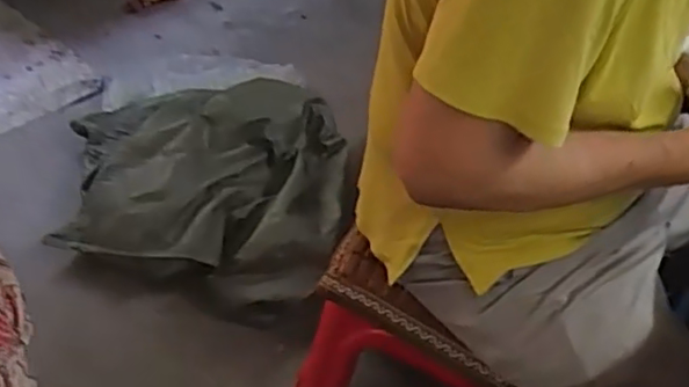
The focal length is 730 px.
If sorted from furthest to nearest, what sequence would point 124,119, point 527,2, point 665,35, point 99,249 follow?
point 124,119, point 99,249, point 665,35, point 527,2

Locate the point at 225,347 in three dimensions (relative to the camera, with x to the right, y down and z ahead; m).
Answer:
(-0.220, 0.285, 1.347)

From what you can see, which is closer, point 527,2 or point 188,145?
point 527,2

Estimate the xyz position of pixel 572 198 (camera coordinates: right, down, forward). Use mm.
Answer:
(182, 4, 582)

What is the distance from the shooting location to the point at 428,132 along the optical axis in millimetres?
568

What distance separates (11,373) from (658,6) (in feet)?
1.719

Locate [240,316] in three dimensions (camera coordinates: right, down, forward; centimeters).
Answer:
(-19.1, 22.8, 134.1)

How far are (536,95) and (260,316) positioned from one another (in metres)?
0.939

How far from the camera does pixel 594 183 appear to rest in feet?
1.914

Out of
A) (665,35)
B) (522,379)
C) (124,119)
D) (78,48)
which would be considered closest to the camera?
(665,35)

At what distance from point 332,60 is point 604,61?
1.341 metres

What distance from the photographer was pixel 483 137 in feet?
1.720

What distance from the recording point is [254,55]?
1920mm

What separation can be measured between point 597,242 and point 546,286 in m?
0.083

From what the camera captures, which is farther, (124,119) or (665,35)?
(124,119)

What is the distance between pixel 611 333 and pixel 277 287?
2.557ft

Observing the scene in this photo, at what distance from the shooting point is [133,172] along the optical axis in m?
1.417

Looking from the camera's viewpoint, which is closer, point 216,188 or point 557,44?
point 557,44

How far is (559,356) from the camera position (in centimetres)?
65.3

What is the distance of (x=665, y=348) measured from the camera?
0.631 m

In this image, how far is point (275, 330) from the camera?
4.415 ft

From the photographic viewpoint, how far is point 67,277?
1.344 metres

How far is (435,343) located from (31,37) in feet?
4.794
